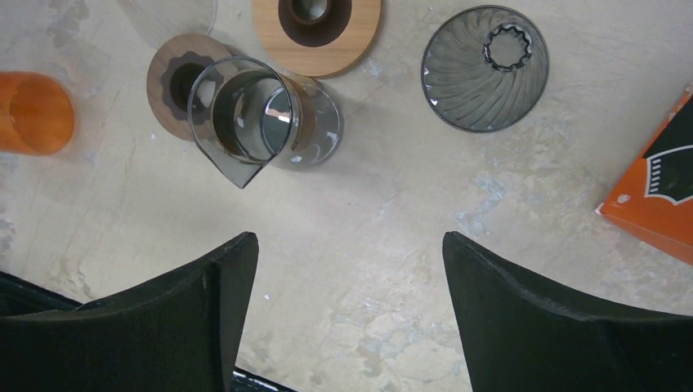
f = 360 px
Question: From the fingertips, how far forward (along the gripper axis) is the orange cup at (37, 112)? Reply in plain English.
Answer: About 21.0cm.

Question: Lateral offset, tool tip to the orange cup at (37, 112)? Reply in plain English.
Answer: Just about 31.7cm left.

